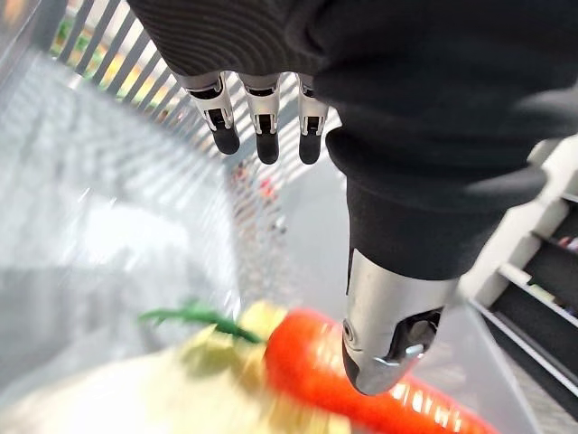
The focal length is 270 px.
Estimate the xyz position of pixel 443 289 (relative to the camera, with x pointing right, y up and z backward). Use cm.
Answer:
(4.5, -2.0, -8.4)

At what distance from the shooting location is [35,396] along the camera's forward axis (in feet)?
0.444

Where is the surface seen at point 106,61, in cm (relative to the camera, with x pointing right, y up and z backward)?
(-19.1, 16.4, -27.4)

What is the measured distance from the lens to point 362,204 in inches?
3.10

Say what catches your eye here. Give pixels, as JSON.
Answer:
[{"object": "carrot", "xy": [307, 361]}, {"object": "basket", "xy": [107, 227]}]

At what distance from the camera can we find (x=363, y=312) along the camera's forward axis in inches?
3.79

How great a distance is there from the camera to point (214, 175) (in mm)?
377

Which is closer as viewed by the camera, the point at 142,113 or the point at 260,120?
the point at 260,120

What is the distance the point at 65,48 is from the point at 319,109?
10.74 inches

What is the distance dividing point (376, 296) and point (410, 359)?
0.030 meters

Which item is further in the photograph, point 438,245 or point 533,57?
point 438,245

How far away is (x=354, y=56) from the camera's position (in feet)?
0.180

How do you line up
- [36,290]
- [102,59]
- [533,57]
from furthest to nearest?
[102,59] → [36,290] → [533,57]

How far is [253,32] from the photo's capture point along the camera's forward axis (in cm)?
7.0

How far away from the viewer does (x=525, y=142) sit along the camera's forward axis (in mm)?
55

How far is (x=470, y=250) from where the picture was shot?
7.5 cm

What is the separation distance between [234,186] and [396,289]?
325 millimetres
